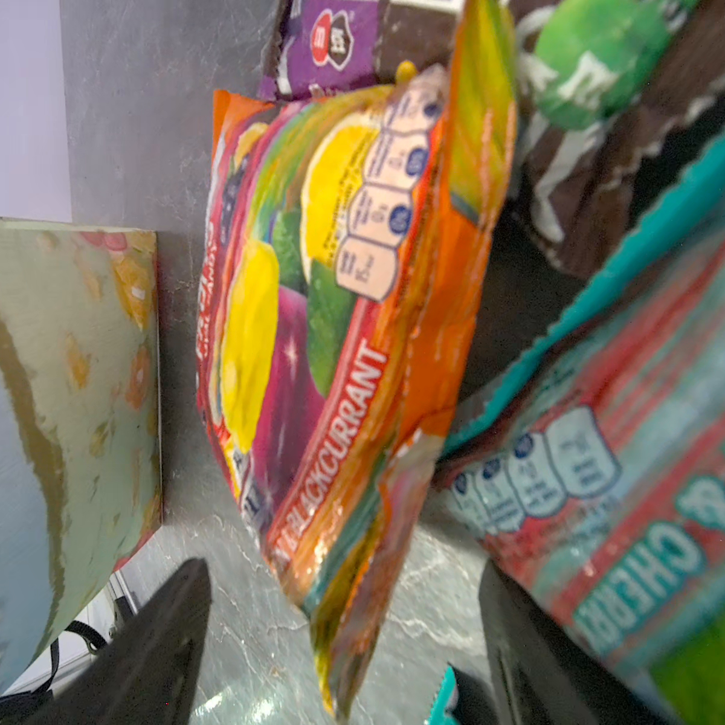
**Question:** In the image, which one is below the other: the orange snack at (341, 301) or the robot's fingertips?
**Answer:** the robot's fingertips

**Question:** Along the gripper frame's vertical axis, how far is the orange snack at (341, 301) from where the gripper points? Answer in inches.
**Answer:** 2.5 up

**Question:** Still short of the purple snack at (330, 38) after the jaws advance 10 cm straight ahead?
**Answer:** no

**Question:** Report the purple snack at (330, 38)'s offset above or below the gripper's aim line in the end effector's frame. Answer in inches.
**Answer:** 4.3 up

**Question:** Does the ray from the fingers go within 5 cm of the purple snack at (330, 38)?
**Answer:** no

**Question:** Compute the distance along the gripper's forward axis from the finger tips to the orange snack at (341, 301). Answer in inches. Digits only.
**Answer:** 0.2

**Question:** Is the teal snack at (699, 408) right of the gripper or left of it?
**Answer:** right

